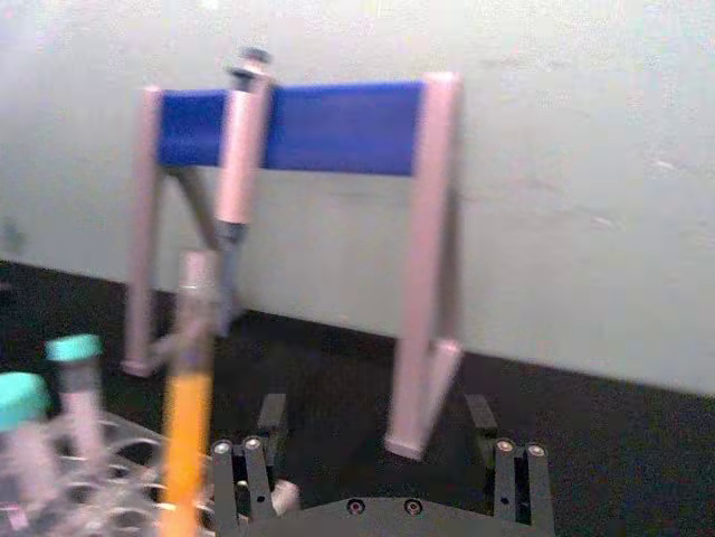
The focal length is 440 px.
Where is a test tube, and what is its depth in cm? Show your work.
Position in the image: (75, 352)
Opposite edges: (71, 336), (101, 459)
Size in pixels = sqrt((101 - 71)**2 + (459 - 336)**2) = 127 px
True size ~ 7.3 cm
Depth = focal length * true size / size in pixels = 440 * 7.3 / 127 = 25.3 cm
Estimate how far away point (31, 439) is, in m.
0.21
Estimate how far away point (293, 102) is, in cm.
34.9
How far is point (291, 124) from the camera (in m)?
0.35
